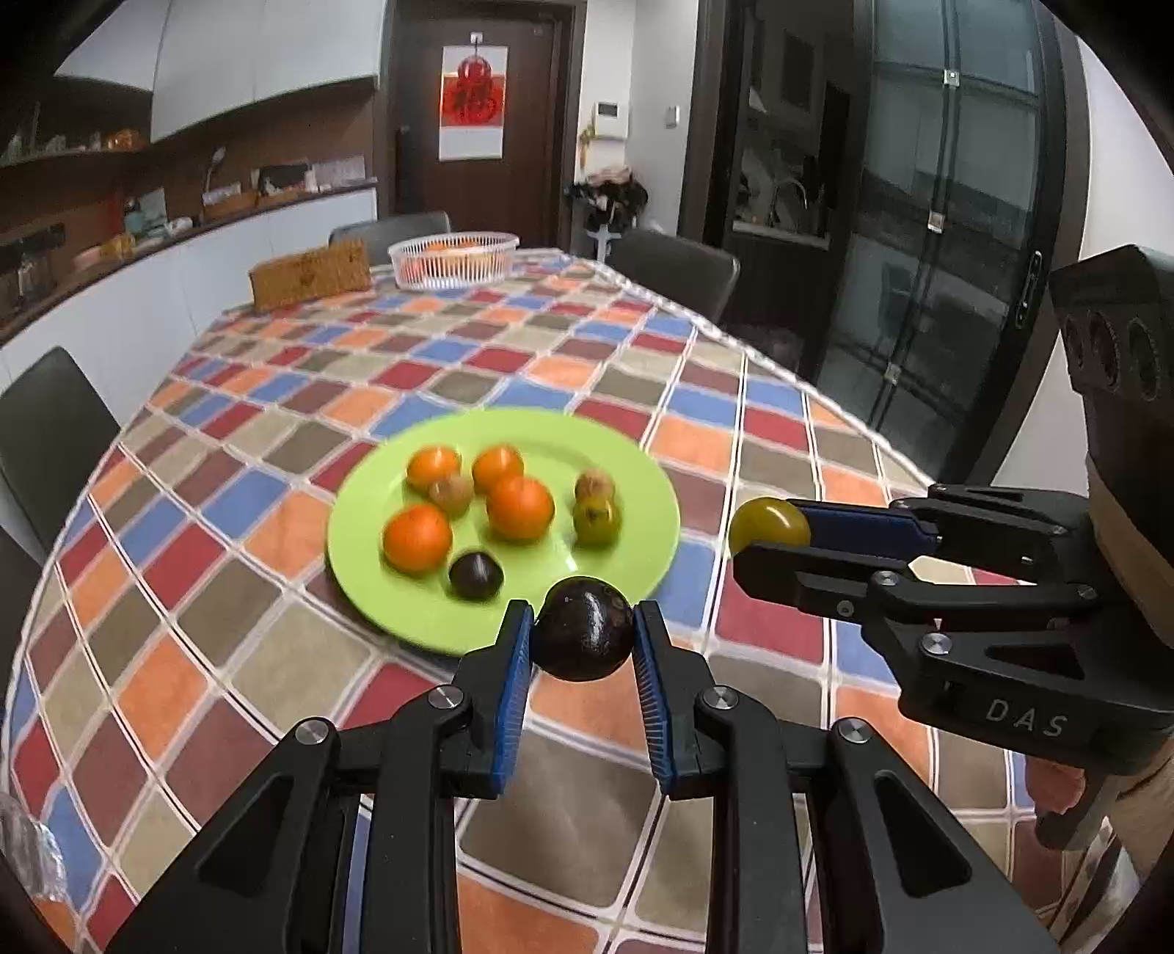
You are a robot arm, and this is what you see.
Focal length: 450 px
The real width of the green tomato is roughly 1.1 inches.
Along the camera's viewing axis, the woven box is 27.1 inches out.
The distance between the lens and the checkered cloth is 7.4 inches.
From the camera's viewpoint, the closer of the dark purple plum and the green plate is the dark purple plum.
